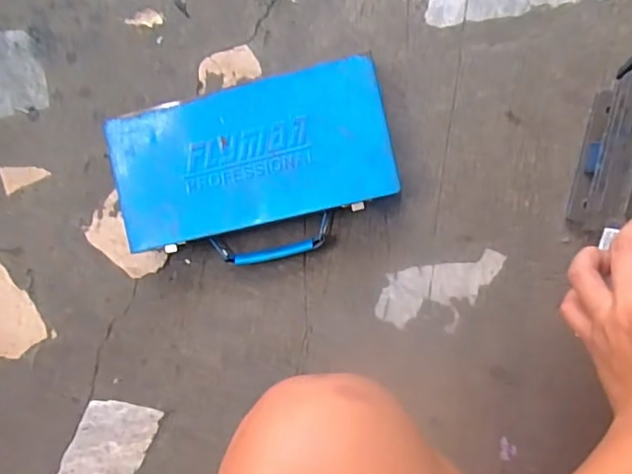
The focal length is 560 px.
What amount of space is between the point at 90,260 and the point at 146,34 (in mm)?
276

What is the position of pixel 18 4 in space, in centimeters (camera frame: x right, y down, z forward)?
(-36.3, -28.5, 69.9)

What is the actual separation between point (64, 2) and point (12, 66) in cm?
10.2

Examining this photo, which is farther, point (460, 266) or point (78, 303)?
point (78, 303)

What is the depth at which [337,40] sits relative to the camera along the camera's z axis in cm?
62.4

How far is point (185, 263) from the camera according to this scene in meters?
0.65

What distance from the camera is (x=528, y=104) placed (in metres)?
0.58

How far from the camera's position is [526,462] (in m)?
0.58

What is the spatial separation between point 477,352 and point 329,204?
22.7 cm

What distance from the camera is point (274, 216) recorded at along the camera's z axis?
0.58 meters

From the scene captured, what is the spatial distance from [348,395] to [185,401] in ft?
1.31

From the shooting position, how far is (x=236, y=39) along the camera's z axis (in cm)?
64.6

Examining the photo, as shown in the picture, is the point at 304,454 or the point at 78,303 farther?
the point at 78,303

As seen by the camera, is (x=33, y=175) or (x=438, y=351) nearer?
(x=438, y=351)

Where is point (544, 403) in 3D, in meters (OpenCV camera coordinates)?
(0.243, 0.177, 0.581)

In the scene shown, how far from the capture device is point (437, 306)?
60.8cm

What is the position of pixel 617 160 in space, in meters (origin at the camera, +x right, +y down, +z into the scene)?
(0.255, -0.065, 0.460)

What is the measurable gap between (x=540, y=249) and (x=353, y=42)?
0.30 meters

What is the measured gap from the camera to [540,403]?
0.58 metres

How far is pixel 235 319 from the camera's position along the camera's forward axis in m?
0.65

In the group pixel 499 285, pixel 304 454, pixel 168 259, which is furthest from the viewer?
pixel 168 259

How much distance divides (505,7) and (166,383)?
566 millimetres

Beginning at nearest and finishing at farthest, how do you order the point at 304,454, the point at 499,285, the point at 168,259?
the point at 304,454, the point at 499,285, the point at 168,259
